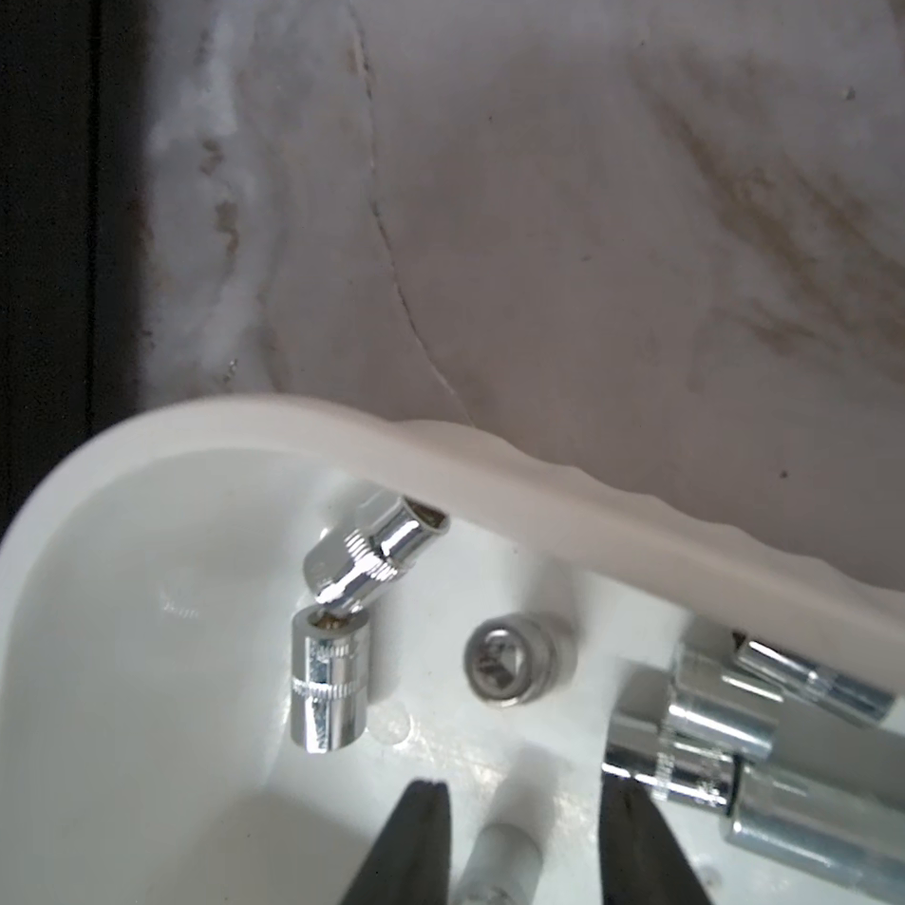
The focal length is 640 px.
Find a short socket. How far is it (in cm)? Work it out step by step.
Location: (328, 706)
Edges: (292, 679), (368, 681)
Span in the image = √((368 - 292)² + (681 - 679)²) = 76 px
Real span ≈ 1.6 cm
Depth = focal length · real span / span in the image = 640 · 1.6 / 76 = 13.5 cm
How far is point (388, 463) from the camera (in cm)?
7.0
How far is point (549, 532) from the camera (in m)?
0.067
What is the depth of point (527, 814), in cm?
14.6
